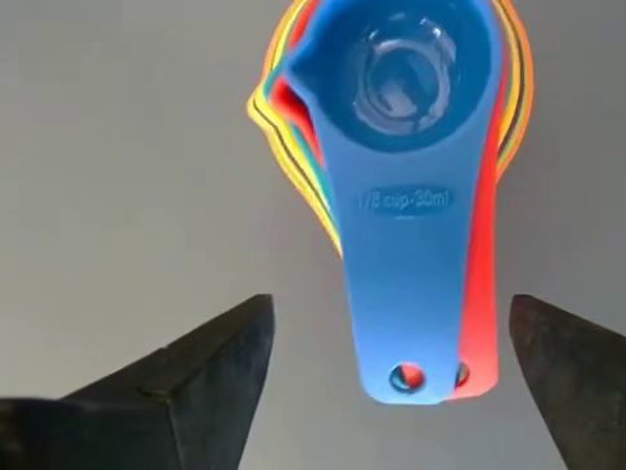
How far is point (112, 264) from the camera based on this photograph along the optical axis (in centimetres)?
21.1

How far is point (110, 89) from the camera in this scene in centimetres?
20.6

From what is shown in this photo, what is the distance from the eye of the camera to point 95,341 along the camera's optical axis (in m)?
0.216

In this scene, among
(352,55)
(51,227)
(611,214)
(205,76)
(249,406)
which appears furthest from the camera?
(51,227)

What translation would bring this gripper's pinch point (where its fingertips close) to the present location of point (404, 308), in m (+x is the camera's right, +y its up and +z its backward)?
(0.005, -0.001, -0.010)

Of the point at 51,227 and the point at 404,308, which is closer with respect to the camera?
the point at 404,308

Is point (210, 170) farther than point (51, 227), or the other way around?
point (51, 227)

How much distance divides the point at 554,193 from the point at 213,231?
0.486 feet

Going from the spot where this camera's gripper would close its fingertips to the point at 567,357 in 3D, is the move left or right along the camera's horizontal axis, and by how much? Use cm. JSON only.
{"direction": "right", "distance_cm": 2.8}

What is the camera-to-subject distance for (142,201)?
0.205 meters

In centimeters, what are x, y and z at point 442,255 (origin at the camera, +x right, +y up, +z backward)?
(3.5, -0.5, -11.0)

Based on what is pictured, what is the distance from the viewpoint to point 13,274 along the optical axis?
0.225 metres

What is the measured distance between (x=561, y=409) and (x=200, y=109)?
0.179m

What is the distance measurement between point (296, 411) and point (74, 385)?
0.373 ft

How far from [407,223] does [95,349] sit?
178 millimetres

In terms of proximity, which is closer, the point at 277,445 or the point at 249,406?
the point at 249,406

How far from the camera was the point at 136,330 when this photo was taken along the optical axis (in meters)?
0.210

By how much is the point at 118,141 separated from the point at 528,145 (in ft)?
0.601

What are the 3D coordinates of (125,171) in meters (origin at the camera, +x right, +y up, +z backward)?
(-0.087, 0.030, -0.207)

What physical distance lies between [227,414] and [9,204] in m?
0.202

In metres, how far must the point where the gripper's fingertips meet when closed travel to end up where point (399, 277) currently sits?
0.011

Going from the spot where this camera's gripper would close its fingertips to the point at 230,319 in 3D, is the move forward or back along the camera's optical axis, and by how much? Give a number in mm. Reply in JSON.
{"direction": "back", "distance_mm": 18}

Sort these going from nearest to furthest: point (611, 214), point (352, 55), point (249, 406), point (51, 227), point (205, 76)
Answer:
1. point (249, 406)
2. point (352, 55)
3. point (611, 214)
4. point (205, 76)
5. point (51, 227)

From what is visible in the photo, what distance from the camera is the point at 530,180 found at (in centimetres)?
16.4

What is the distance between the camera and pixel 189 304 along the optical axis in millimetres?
203

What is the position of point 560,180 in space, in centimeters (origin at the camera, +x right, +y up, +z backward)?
(10.0, 2.2, -16.1)

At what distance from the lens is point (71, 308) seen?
8.59 inches
